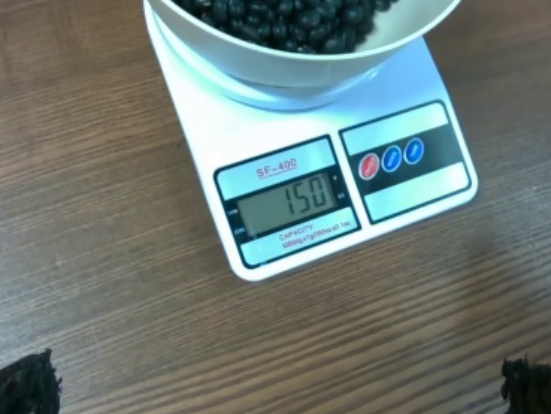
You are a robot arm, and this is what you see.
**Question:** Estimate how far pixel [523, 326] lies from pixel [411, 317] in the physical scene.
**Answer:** about 0.071 meters

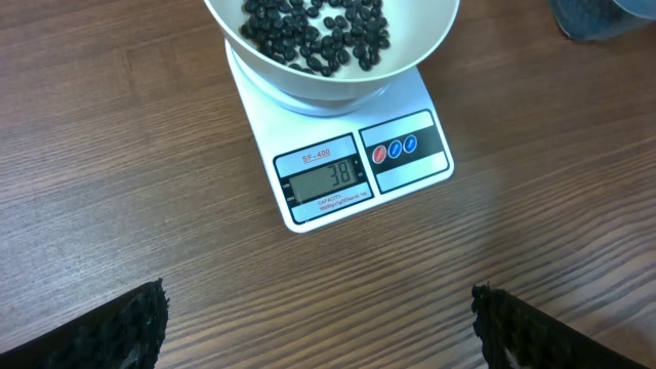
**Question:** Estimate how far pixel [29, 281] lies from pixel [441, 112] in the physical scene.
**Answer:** about 0.353 meters

